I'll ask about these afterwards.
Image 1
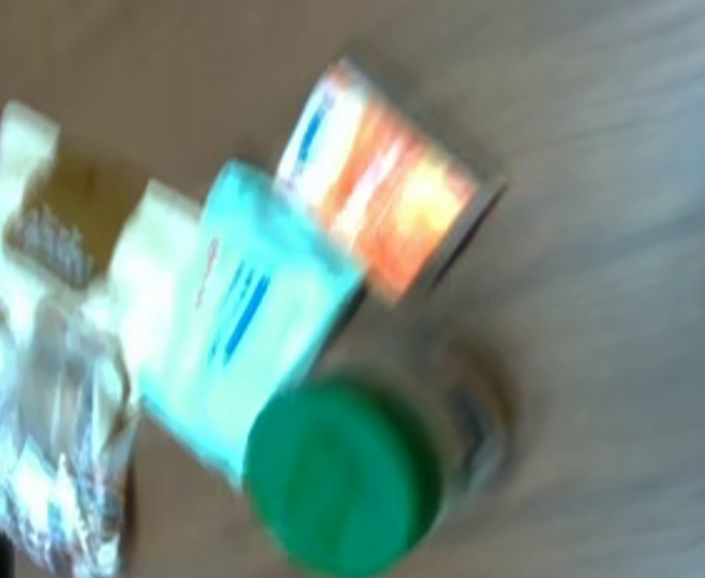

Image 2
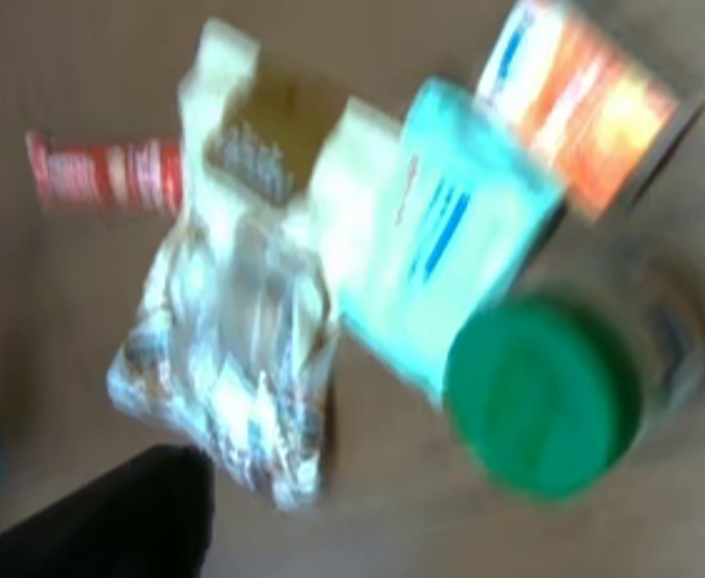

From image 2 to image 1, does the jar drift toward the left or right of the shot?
Left.
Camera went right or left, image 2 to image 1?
Right.
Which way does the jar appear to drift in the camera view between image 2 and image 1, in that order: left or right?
Left.
